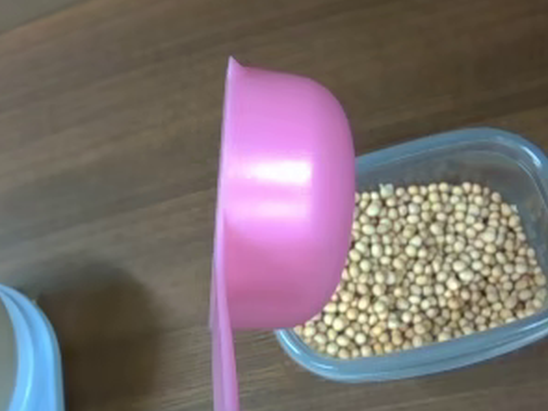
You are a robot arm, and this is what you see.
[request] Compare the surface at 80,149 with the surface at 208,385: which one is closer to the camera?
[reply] the surface at 208,385
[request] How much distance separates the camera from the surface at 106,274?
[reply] around 0.433 meters
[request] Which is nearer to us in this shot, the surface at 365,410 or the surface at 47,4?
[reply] the surface at 365,410
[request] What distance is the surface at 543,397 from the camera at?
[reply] around 0.334 meters
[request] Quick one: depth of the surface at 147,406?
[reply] around 0.383 meters
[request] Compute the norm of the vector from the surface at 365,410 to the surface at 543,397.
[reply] around 0.098 meters
